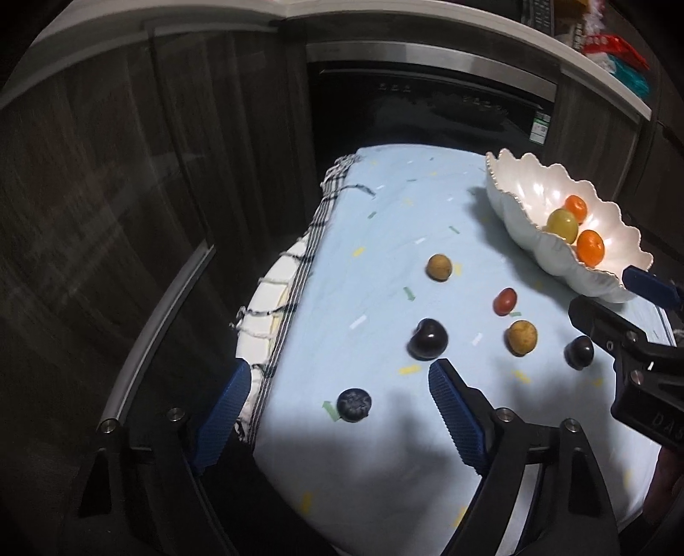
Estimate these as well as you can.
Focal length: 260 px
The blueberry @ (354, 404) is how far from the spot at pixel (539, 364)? Close to 0.154 m.
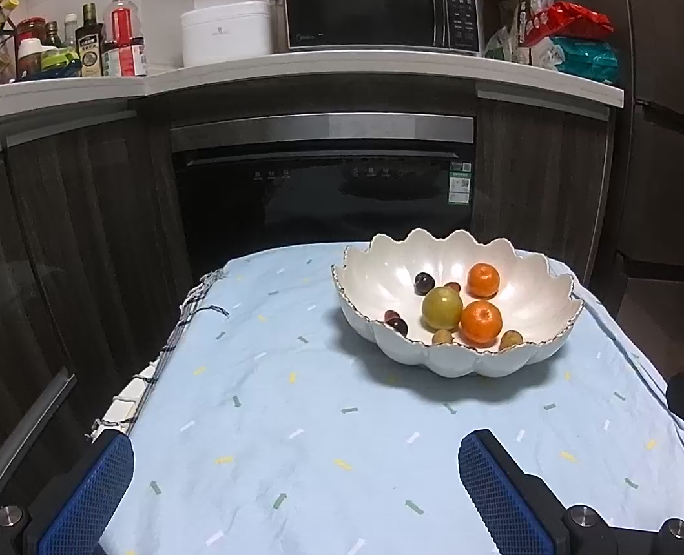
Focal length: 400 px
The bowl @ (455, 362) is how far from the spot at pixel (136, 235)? Close to 0.594 m.
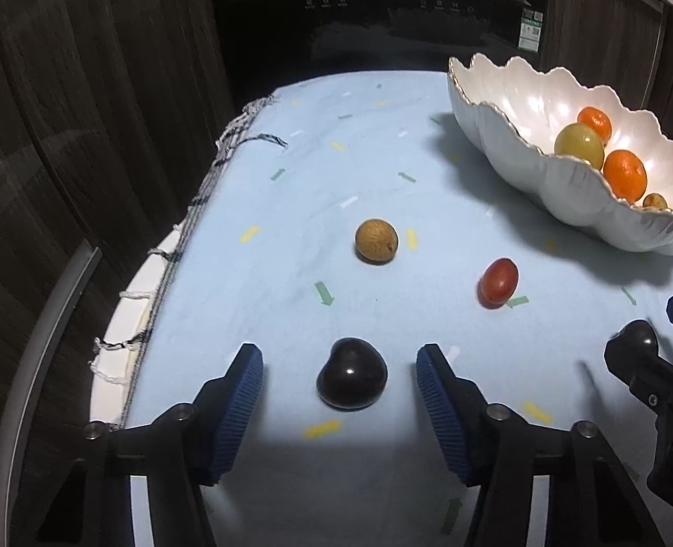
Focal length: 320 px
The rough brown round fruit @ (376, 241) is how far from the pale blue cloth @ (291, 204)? Close to 0.071 m.
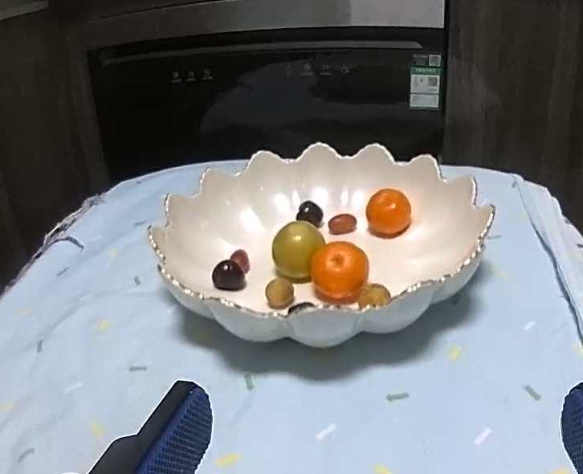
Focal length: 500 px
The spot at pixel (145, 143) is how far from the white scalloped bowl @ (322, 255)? Close to 0.544 m.
